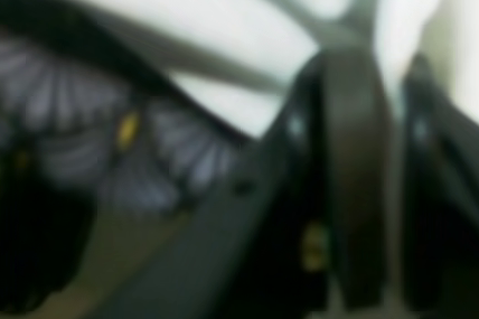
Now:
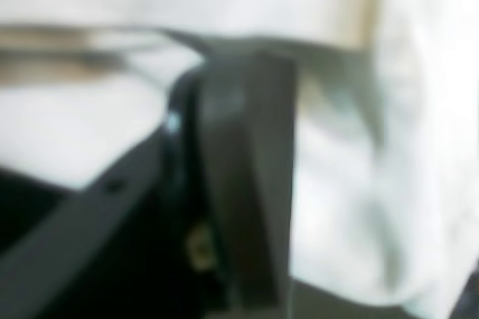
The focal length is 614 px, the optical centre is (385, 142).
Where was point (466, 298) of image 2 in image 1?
out of view
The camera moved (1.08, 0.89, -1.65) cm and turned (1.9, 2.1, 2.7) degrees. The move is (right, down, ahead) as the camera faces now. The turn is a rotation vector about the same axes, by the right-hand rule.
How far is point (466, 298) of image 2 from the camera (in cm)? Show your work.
Match in image 1: out of view, so can't triangulate
Depth by eye ~ 18.8 cm
